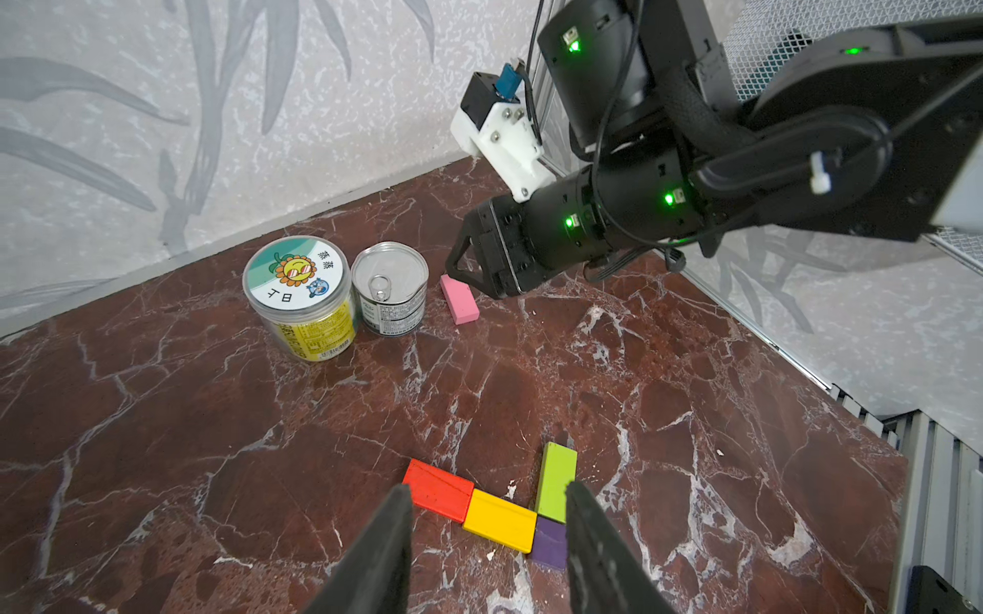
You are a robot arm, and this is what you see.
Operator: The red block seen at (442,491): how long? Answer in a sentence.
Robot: In the real world, the longest dimension of the red block seen at (442,491) is about 0.060 m.
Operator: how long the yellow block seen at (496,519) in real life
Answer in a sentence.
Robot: The true length of the yellow block seen at (496,519), not its pixel size, is 0.059 m.
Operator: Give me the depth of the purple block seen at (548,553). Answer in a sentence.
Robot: The purple block seen at (548,553) sits 0.286 m from the camera.
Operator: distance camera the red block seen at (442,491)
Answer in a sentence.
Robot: Along the camera's viewing axis, the red block seen at (442,491) is 0.296 m out.
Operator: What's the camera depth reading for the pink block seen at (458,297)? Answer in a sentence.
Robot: Along the camera's viewing axis, the pink block seen at (458,297) is 0.409 m out.
